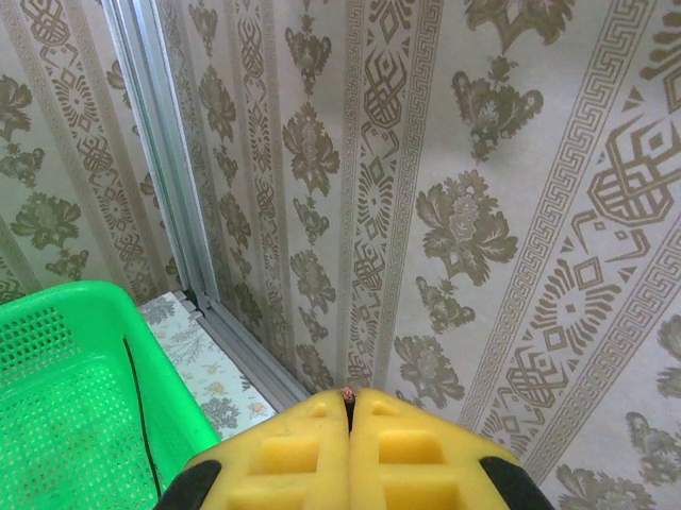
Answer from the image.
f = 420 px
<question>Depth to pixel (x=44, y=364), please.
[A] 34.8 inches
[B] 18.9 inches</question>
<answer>[B]</answer>
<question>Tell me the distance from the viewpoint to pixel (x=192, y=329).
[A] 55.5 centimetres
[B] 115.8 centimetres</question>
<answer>[A]</answer>
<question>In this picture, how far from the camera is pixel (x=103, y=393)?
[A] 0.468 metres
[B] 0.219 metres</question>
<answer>[A]</answer>
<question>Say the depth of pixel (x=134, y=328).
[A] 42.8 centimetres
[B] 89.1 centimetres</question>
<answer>[A]</answer>
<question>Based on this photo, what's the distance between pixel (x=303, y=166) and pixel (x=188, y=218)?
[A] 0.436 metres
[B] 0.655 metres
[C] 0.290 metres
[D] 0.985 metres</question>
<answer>[C]</answer>
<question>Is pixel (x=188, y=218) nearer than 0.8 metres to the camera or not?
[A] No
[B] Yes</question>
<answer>[B]</answer>
